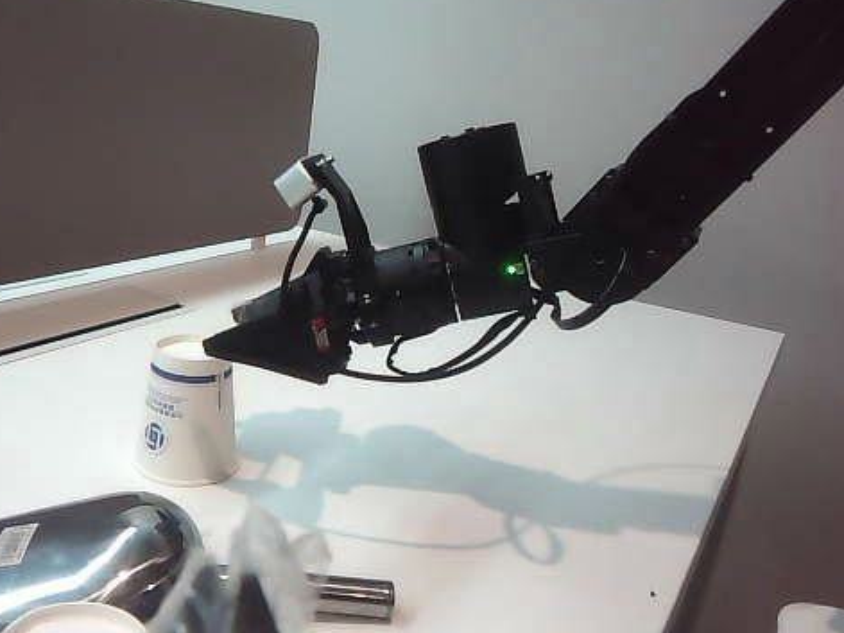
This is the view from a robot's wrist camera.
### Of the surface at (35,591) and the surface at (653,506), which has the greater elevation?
The surface at (35,591)

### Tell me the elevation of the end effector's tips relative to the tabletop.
22.0 centimetres

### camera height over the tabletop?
28.1 centimetres

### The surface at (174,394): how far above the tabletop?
6.2 centimetres

